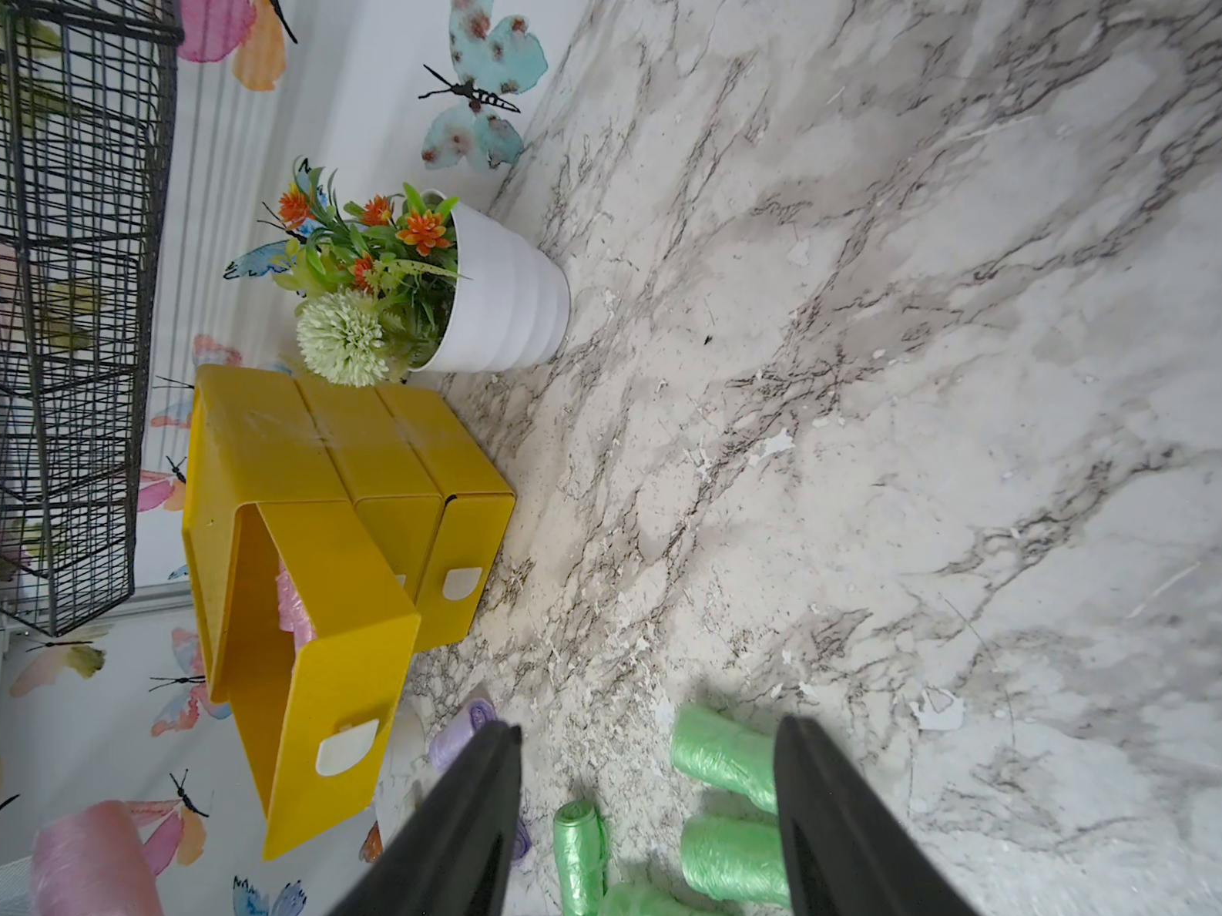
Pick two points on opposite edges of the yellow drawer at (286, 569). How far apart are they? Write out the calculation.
Physical span ≈ 37.2 cm
Endpoints: (220, 366), (364, 808)
Span in pixels = √((364 − 220)² + (808 − 366)²) = 465 px
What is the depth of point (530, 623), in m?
0.499
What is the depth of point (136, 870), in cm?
27.5
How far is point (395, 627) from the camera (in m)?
0.325
